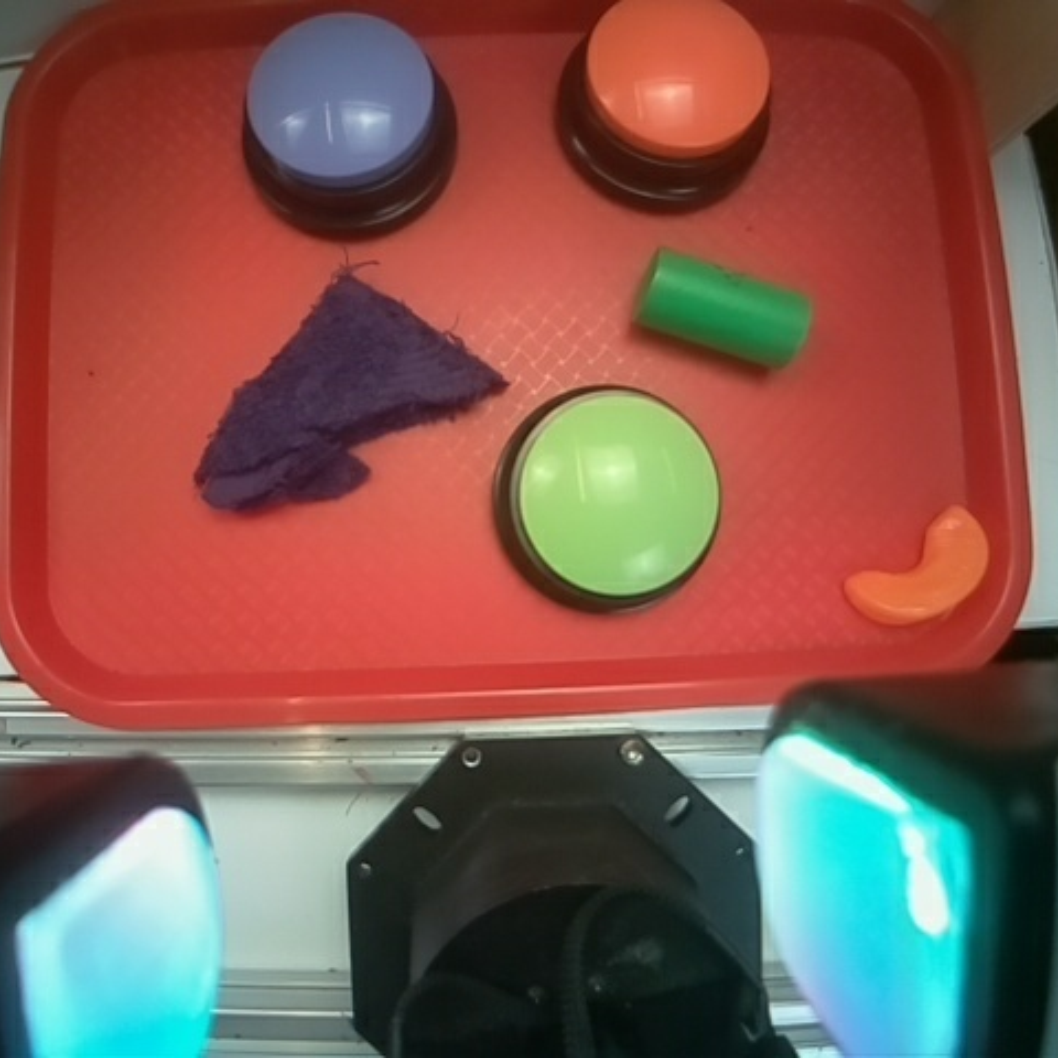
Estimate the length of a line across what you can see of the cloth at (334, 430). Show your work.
True size ~ 9.5 cm
Edges: (266, 510), (426, 325)
Size in the image = sqrt((426 - 266)**2 + (510 - 325)**2) = 245 px
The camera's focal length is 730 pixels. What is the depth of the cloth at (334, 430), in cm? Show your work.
Distance from the camera = focal length * true size / size in the image = 730 * 9.5 / 245 = 28.3 cm
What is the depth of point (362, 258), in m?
0.290
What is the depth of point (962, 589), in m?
0.276
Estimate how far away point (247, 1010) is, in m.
0.273
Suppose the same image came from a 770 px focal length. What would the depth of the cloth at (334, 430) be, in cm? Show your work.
Distance from the camera = focal length * true size / size in the image = 770 * 9.5 / 245 = 29.9 cm
